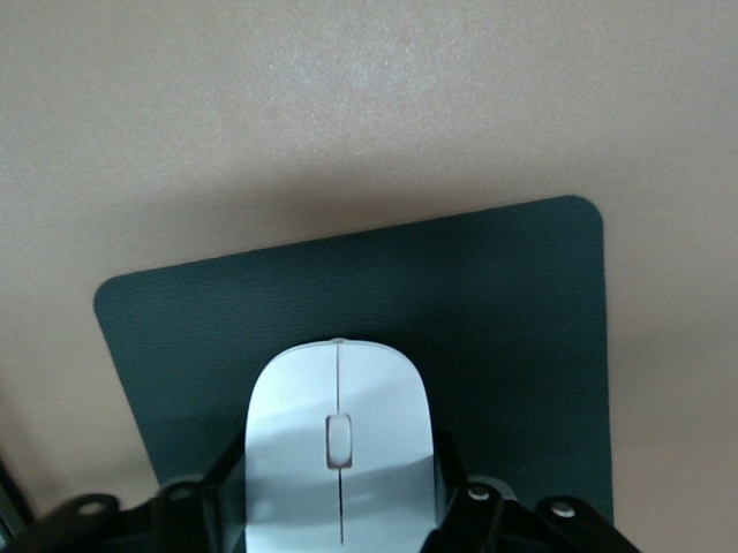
how far away is the point at 62,269 from the white mouse at 337,416
[cm] Number only.
Answer: 9.7
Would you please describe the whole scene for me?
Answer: A white computer mouse sits at the bottom centre, between the black jaws of a gripper. Beneath it is a dark green mat with rounded corners, lying at a slight angle on a plain beige surface. Soft shadows fall across the scene.
From this vantage point, how far off is the point at 550,115, in cm? Number only.
Answer: 12.8
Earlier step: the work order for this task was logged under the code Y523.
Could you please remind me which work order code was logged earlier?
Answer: Y523
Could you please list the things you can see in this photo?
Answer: White mouse, dark green mat, black gripper jaws, beige surface
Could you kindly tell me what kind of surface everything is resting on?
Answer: Everything is resting on a plain, smooth beige surface.
